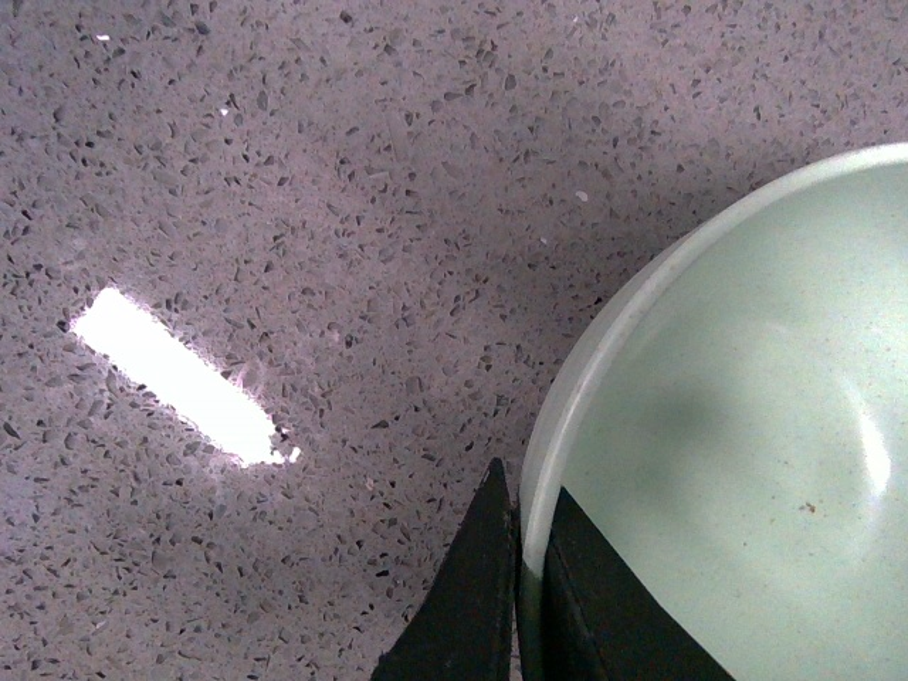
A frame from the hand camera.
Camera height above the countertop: 13.0cm
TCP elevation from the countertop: 3.4cm
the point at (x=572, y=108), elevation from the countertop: 0.0cm
